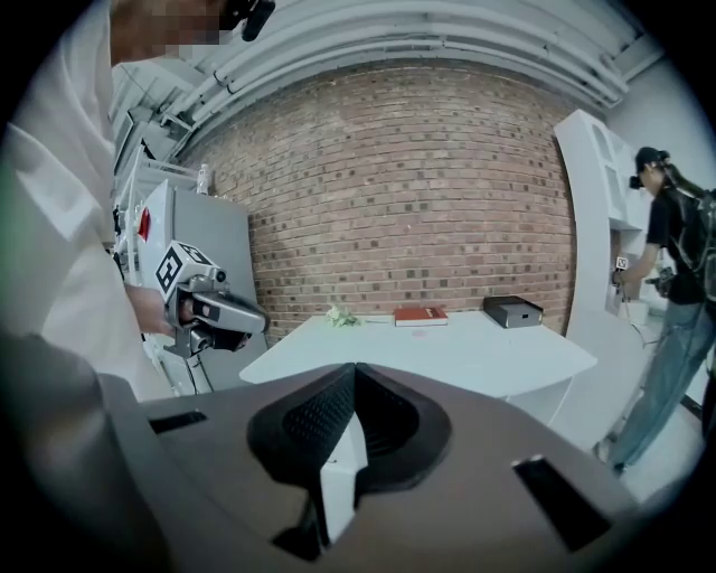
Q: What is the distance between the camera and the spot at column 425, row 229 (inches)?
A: 32.8 in
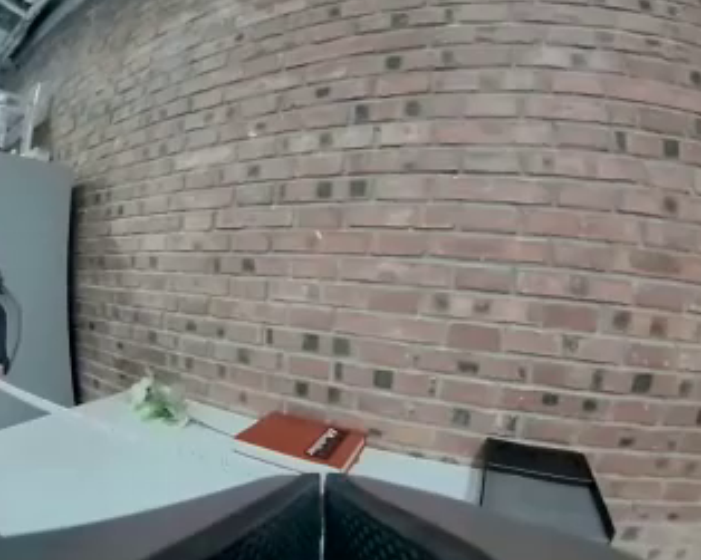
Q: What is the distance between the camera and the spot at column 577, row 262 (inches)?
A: 23.4 in
